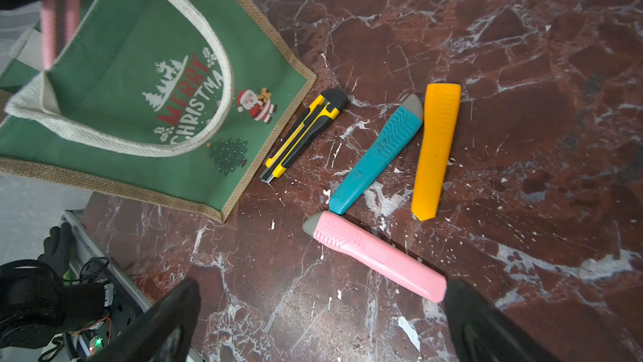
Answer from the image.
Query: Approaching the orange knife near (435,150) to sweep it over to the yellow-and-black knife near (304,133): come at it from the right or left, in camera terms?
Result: Right
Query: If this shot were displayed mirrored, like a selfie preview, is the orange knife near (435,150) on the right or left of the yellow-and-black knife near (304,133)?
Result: Left
